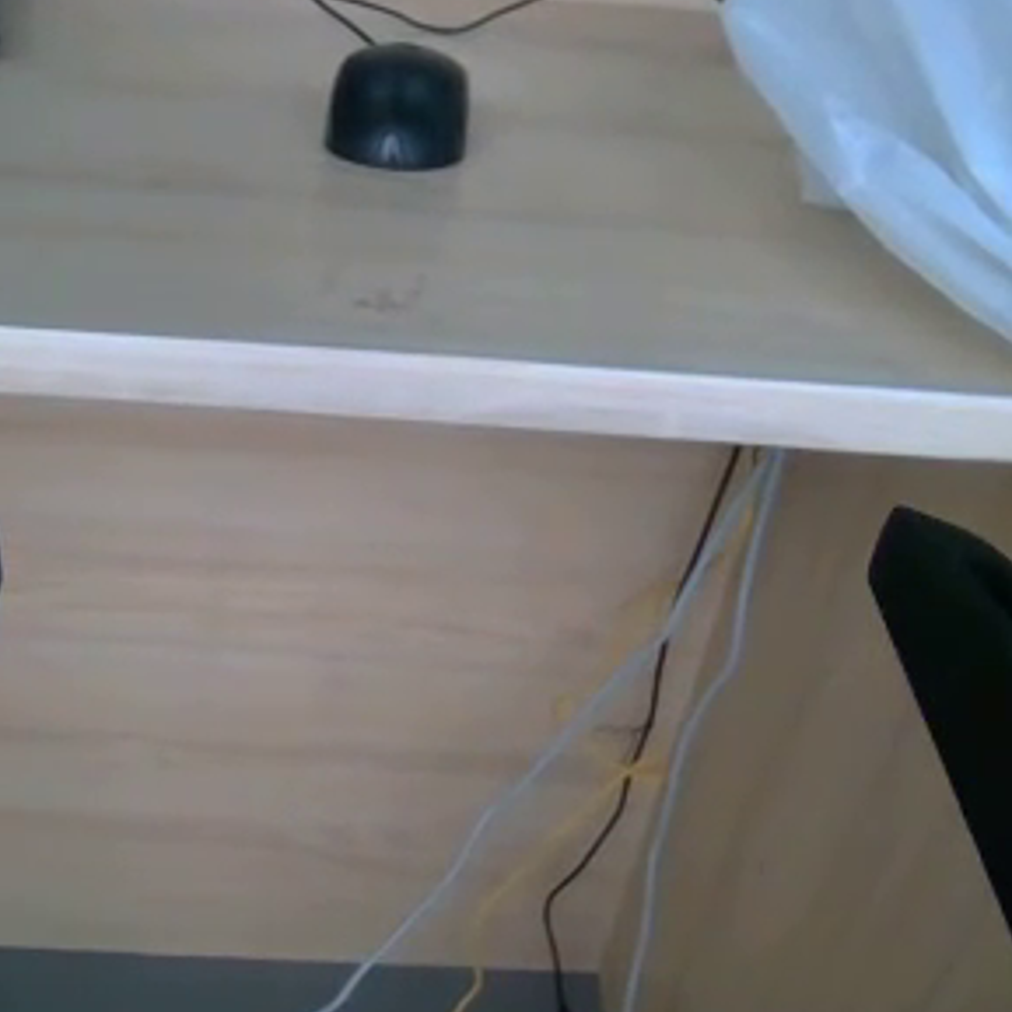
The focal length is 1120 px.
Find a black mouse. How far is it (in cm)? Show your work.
Location: (404, 82)
Edge pixels: (330, 99), (466, 113)
Span in the image = √((466 − 330)² + (113 − 99)²) = 137 px
Physical span ≈ 4.7 cm
Distance = focal length × physical span / span in the image = 1120 × 4.7 / 137 = 38.4 cm
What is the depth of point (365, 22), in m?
0.54
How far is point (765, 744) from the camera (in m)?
0.81
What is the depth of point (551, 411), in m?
0.28
